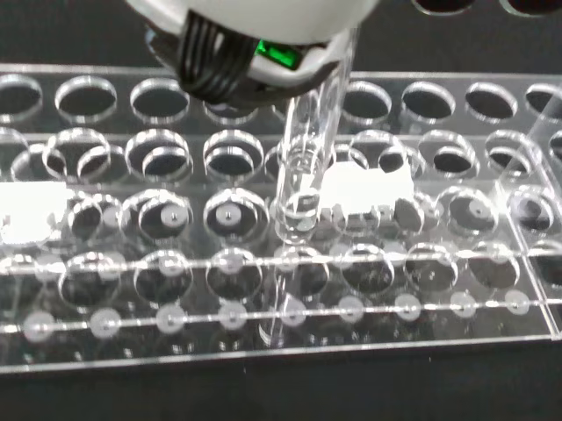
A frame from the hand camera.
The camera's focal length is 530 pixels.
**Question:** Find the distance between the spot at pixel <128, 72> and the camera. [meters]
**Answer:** 0.188 meters

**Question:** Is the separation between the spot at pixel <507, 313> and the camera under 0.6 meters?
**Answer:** Yep

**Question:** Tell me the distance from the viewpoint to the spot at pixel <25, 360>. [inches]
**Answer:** 7.7 inches

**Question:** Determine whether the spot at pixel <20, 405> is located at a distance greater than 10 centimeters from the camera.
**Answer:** Yep

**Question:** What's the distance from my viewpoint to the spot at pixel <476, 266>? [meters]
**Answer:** 0.240 meters

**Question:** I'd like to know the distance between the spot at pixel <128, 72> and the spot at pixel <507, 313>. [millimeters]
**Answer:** 178 millimeters

